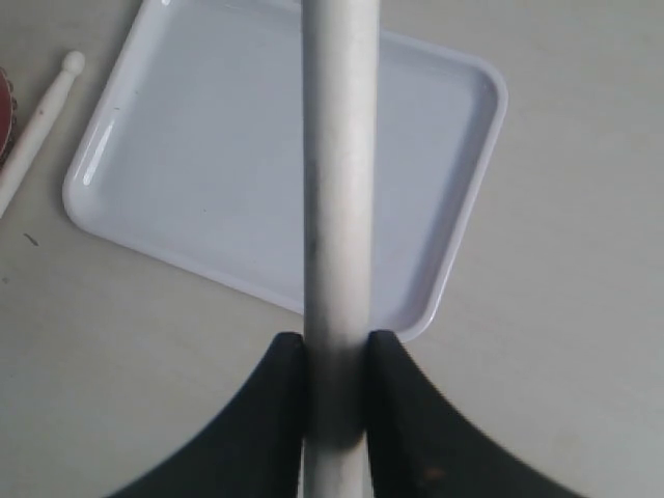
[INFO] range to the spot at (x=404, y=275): 325 millimeters
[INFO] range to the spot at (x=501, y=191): 328 millimeters
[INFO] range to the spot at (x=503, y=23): 345 millimeters
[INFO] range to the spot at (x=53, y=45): 377 millimeters
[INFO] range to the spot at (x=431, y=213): 330 millimeters
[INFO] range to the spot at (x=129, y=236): 346 millimeters
